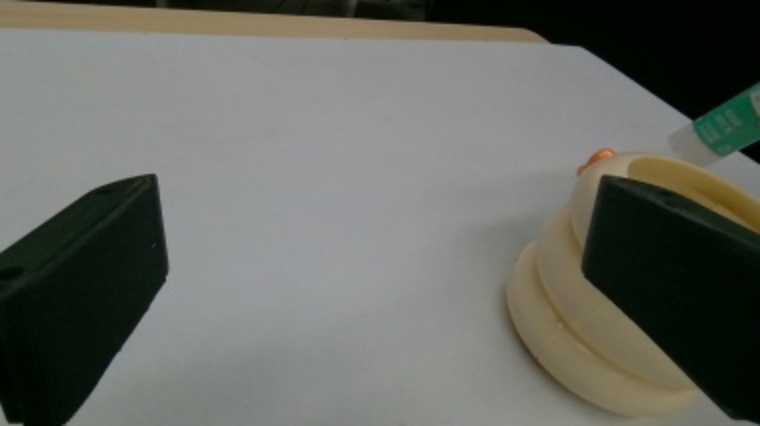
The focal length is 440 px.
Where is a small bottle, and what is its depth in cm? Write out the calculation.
Position in the image: (733, 125)
Edges: (717, 109), (740, 149)
Apparent size = sqrt((740 - 717)^2 + (149 - 109)^2) = 46 px
Actual size: about 2.2 cm
Distance from the camera = focal length * actual size / apparent size = 440 * 2.2 / 46 = 21.0 cm
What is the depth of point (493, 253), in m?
0.279
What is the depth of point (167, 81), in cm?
33.0
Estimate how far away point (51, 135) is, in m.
0.262
